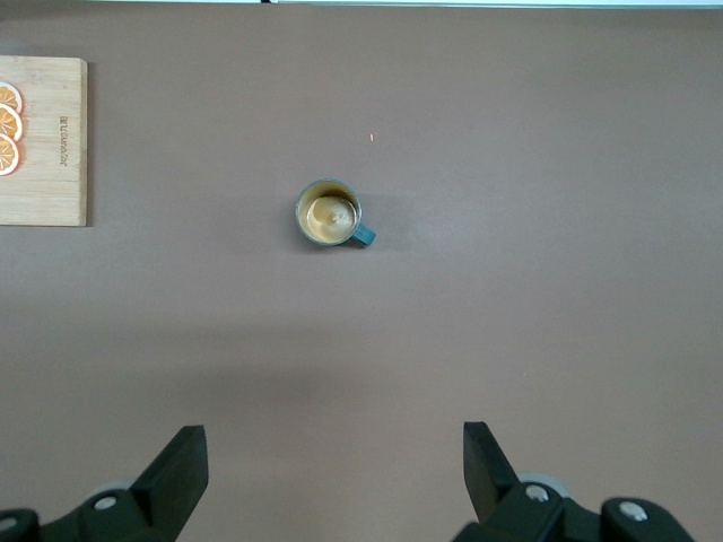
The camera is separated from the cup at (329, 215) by six hundred thirty-eight millimetres.
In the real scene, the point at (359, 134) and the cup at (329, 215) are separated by one hundred twenty-six millimetres, point to point.
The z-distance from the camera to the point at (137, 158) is six hundred thirty-six millimetres.
